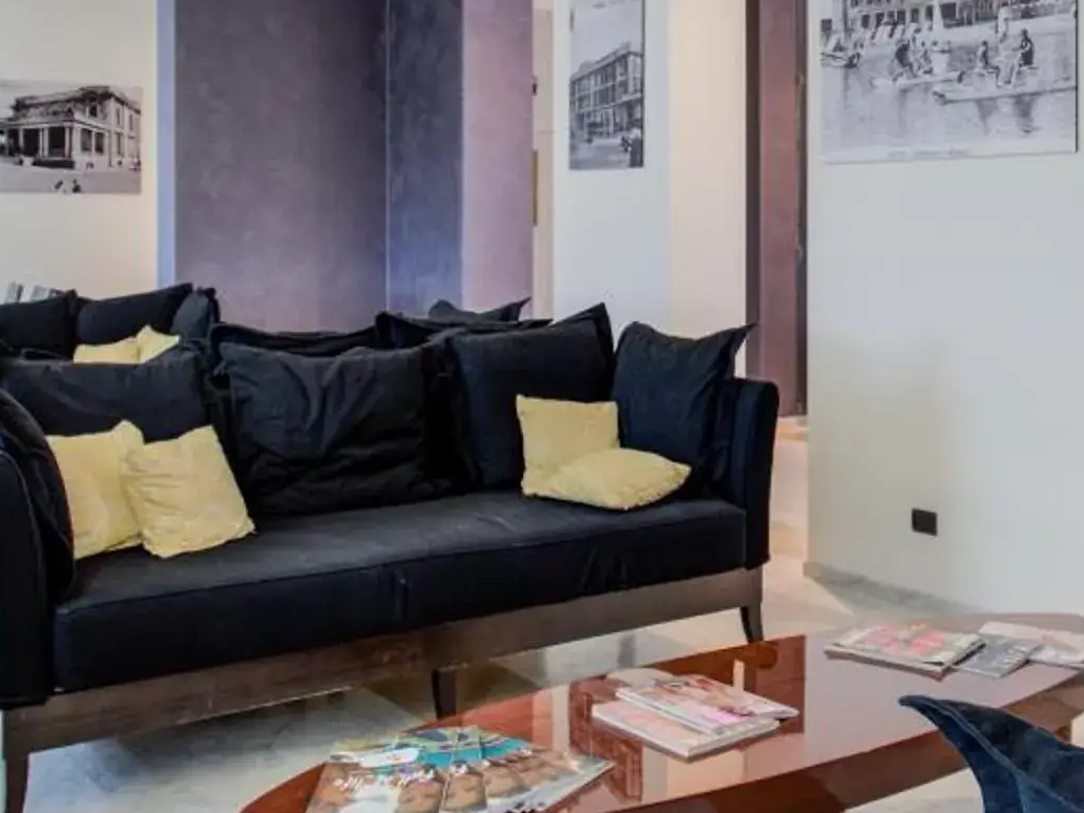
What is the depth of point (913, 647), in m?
3.176
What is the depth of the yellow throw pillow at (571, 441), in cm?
433.2
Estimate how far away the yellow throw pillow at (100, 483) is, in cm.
351.0
